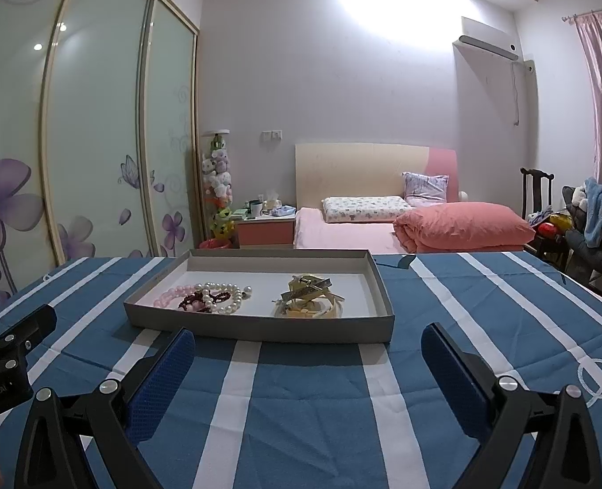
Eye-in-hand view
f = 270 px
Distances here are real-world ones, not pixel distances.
Operator: Can you measure the spot at pixel column 146, row 304 to the spot at pixel column 351, row 34?
Robot: Approximately 2.58 m.
Operator: Please estimate how far the spot at pixel column 205, row 92 lies from the spot at pixel column 421, row 148.
Robot: About 1.97 m.
Operator: How far is the spot at pixel column 400, row 82 from me, looking through this camera?
Robot: Its depth is about 2.01 m.
Operator: Is the spot at pixel column 205, row 92 less than 3 m away from where the picture was taken?
Robot: yes
